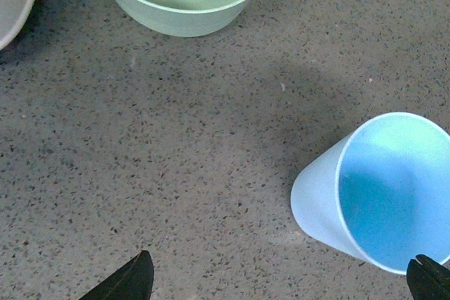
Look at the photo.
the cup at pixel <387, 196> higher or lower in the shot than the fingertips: Higher.
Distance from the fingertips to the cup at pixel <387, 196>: 13.1 centimetres.
